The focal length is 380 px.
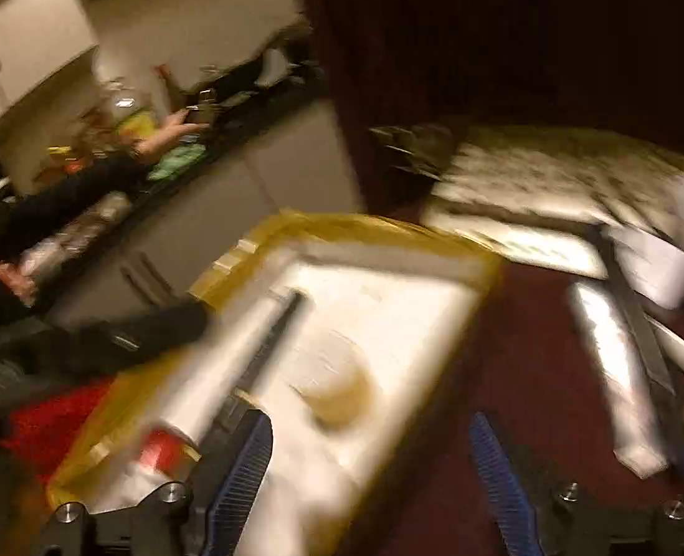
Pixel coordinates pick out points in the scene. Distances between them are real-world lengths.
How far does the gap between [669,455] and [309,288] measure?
24.6 cm

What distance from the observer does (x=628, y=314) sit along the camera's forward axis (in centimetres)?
14.8

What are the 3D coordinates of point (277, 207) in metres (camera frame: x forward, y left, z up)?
(1.061, 0.182, 0.198)

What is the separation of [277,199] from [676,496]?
1.06 metres

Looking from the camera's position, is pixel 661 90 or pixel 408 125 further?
pixel 408 125

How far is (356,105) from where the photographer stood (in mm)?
314

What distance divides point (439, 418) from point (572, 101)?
0.25 m

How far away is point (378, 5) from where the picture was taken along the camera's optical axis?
255 millimetres

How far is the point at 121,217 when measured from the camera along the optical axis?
0.79 m

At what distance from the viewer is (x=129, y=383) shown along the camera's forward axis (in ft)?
0.68

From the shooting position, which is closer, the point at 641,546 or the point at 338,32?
the point at 641,546

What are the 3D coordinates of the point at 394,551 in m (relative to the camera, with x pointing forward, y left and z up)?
(0.129, -0.020, -0.113)

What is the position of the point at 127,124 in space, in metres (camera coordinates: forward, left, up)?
(0.906, 0.613, 0.445)

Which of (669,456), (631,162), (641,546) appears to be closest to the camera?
(641,546)

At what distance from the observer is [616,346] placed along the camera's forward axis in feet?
0.48

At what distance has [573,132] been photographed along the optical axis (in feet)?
0.80

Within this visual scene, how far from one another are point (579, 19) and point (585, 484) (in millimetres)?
281

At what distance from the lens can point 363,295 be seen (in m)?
0.25

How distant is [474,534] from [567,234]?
0.19m

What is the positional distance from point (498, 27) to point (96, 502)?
42.3 cm

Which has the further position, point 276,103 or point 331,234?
point 276,103

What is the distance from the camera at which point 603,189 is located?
0.21 m

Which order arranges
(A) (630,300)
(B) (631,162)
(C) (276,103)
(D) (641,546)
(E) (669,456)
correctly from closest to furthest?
(D) (641,546), (E) (669,456), (A) (630,300), (B) (631,162), (C) (276,103)
